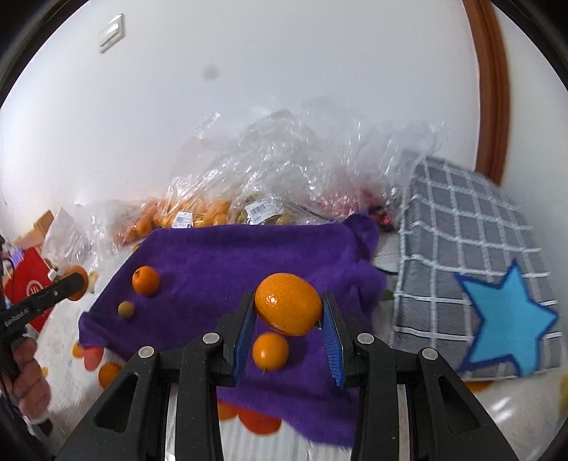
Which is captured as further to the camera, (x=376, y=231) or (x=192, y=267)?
(x=192, y=267)

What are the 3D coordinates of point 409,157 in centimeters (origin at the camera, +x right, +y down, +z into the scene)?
(14.8, -10.1, 22.1)

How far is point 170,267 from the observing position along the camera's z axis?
301 millimetres

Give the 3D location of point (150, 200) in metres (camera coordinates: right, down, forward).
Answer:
(-0.321, -0.096, 0.438)

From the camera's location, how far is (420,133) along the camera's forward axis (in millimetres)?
238

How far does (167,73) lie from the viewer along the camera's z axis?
0.964 feet

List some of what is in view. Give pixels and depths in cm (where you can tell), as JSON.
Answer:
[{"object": "small yellow-green fruit", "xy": [126, 309], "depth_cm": 22.1}, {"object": "oval orange", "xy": [288, 309], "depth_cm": 10.1}, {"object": "red box", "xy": [28, 291]}, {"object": "blue star", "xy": [497, 294]}]

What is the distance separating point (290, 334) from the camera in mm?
104

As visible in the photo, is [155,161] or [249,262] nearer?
[249,262]

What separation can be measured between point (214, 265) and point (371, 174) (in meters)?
0.240

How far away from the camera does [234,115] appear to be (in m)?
0.356

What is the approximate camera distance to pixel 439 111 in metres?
0.303

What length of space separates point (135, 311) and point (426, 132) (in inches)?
18.92

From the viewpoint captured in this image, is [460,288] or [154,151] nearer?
[460,288]

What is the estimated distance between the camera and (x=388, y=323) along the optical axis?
19.0 cm

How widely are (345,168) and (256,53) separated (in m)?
0.273

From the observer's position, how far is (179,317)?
8.91 inches

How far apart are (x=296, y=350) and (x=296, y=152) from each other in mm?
278
